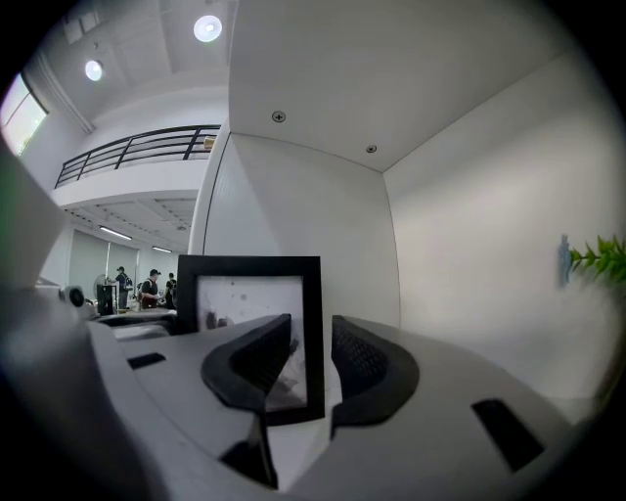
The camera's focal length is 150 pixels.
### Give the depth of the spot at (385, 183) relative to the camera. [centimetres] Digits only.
22.5

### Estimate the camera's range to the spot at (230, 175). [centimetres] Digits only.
13.5

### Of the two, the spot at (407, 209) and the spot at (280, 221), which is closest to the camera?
spot at (280, 221)

